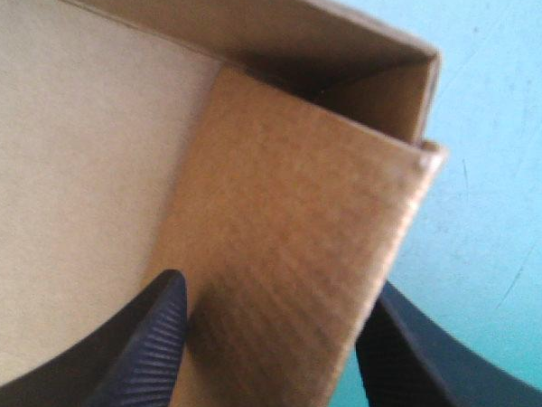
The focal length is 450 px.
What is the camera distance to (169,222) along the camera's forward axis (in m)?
0.177

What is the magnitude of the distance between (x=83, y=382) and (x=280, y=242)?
0.050 meters

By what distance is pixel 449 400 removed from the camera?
67mm

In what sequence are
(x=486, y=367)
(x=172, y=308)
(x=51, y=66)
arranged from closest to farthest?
(x=486, y=367) < (x=172, y=308) < (x=51, y=66)

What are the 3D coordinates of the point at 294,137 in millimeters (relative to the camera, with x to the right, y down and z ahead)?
(6, -17, 110)

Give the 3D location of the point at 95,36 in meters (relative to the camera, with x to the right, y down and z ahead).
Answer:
(-0.066, -0.062, 0.165)

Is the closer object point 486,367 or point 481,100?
point 486,367

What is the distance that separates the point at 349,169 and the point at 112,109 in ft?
0.383

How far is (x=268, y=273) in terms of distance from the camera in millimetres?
106

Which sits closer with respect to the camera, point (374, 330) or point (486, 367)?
point (486, 367)

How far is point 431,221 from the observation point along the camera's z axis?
19.4 cm

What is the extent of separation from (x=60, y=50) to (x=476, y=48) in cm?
16.0

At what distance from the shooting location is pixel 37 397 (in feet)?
0.213

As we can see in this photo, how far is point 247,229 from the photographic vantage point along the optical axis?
0.392 feet

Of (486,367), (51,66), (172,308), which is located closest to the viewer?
(486,367)

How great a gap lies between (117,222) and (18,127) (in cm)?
5.2

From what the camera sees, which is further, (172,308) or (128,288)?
(128,288)

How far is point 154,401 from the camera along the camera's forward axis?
0.095 metres

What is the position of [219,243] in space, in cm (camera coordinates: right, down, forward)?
(-1.5, 1.2, 13.2)

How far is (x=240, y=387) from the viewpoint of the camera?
10.5cm

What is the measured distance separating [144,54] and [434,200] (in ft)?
0.433

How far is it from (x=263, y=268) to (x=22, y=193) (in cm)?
12.2

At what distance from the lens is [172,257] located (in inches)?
6.38
